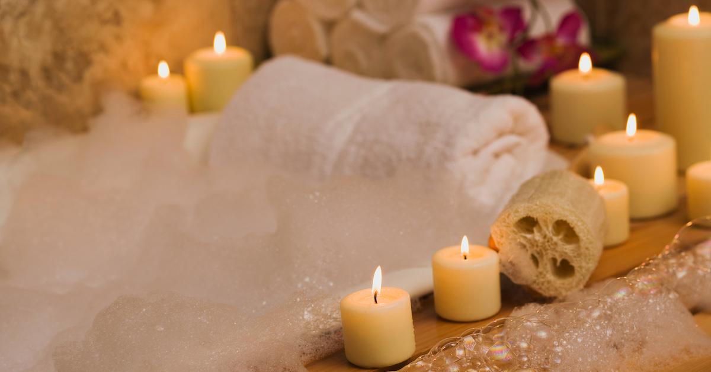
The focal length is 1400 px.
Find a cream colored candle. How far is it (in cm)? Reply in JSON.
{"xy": [640, 167], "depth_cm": 112.2}
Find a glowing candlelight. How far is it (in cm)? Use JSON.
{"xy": [377, 325], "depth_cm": 91.6}
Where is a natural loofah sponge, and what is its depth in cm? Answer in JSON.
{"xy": [551, 233], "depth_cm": 97.7}
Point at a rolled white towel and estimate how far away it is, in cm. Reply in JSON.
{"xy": [380, 128], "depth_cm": 116.0}
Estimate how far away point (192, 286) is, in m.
1.033
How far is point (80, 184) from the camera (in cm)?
118.6
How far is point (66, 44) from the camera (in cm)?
132.3
